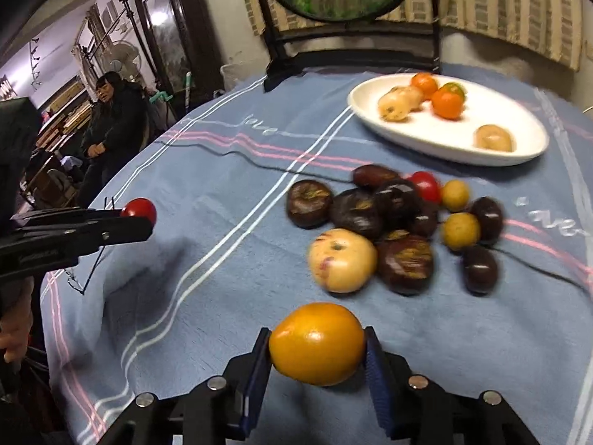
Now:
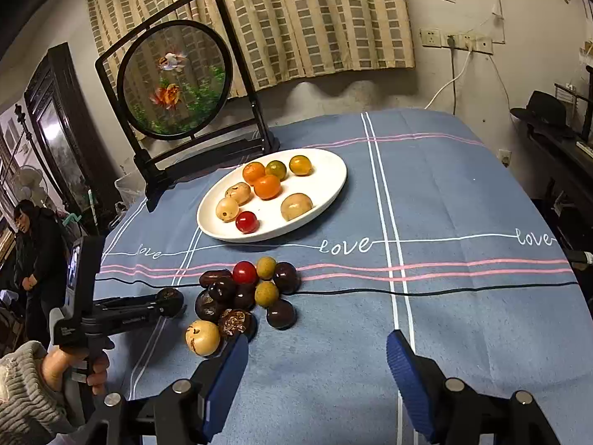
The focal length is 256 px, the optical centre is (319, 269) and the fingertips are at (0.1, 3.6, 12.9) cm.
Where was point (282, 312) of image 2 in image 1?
[490, 268]
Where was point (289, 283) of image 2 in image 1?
[492, 231]
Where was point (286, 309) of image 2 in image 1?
[492, 267]
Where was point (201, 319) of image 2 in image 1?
[347, 230]
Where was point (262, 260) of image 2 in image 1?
[456, 183]
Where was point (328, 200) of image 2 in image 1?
[533, 152]
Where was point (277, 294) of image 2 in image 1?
[477, 240]
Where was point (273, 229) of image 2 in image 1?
[466, 152]
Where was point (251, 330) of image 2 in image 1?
[427, 278]
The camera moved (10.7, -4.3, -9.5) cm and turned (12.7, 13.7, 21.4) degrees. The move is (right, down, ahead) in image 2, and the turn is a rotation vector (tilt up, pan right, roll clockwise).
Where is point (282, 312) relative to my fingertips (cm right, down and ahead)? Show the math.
Match in image 1: (490, 268)
Lens distortion: too large to triangulate
Estimated depth ≈ 24.8 cm
Right of the camera = (x - centre x) × depth / focal length = (282 - 319) × 24.8 / 256 = -3.6 cm
Down from the camera = (y - centre y) × depth / focal length = (312 - 269) × 24.8 / 256 = 4.2 cm
Offset = (right, down, depth) - fingertips = (-3.6, 4.2, 24.8) - (0.1, 3.6, 12.9) = (-3.7, 0.6, 11.9) cm
Between the fingers? no
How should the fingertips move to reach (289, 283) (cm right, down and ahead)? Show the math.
Match in image 1: (492, 231)
Lens distortion: too large to triangulate
Estimated depth ≈ 27.5 cm
Right of the camera = (x - centre x) × depth / focal length = (289 - 319) × 27.5 / 256 = -3.2 cm
Down from the camera = (y - centre y) × depth / focal length = (283 - 269) × 27.5 / 256 = 1.5 cm
Offset = (right, down, depth) - fingertips = (-3.2, 1.5, 27.5) - (0.1, 3.6, 12.9) = (-3.3, -2.1, 14.6) cm
Between the fingers? no
